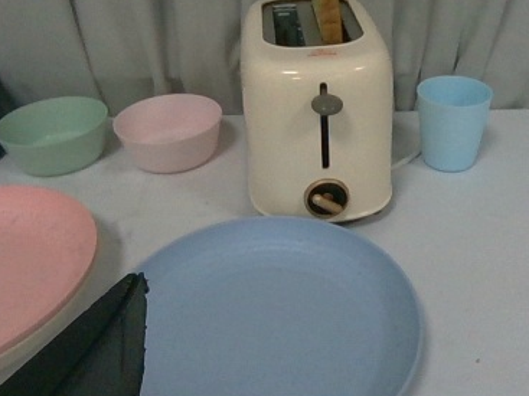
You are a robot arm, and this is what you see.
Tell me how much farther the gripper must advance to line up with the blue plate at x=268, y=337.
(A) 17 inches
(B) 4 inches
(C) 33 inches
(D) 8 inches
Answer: (D) 8 inches
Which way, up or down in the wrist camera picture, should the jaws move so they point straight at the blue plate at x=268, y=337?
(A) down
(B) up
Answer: (A) down
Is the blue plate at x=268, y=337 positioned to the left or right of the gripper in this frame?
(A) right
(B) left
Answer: (B) left
